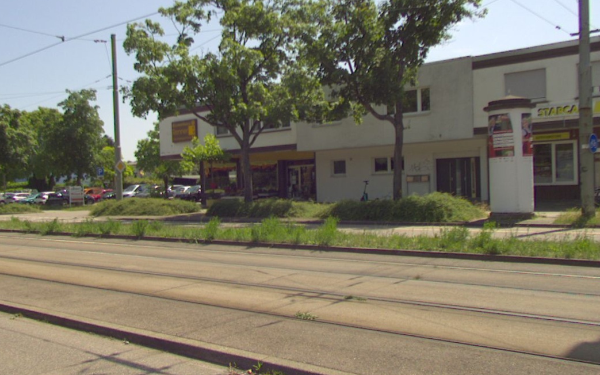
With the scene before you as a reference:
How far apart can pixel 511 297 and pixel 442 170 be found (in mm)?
24797

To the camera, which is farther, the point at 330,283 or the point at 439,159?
the point at 439,159

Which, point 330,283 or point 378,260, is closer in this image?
point 330,283

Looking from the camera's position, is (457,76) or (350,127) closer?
(457,76)

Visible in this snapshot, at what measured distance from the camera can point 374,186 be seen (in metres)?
33.3

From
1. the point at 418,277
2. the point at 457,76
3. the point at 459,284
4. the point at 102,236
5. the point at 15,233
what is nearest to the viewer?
the point at 459,284

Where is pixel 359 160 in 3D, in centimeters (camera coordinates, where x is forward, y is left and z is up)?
(3376, -334, 149)

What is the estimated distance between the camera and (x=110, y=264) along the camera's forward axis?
11.3m

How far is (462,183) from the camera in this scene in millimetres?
31115

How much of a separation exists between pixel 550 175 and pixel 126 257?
1035 inches

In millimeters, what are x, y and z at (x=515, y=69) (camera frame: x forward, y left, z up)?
(27253, -9557, 5134)

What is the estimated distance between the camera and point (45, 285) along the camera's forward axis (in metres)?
8.83

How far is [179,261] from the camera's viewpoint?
452 inches

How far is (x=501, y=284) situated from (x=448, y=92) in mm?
21780

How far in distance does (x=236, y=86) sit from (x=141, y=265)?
1930 cm

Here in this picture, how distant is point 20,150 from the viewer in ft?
153

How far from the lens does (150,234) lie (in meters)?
15.8

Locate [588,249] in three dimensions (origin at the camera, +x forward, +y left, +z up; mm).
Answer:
(10204, -4763, -1013)

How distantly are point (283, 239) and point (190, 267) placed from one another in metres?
3.16

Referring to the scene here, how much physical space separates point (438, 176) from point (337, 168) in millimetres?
6038

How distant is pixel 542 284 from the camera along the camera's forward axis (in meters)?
8.26

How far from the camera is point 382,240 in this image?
12523mm

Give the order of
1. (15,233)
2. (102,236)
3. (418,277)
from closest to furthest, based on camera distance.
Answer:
(418,277) < (102,236) < (15,233)
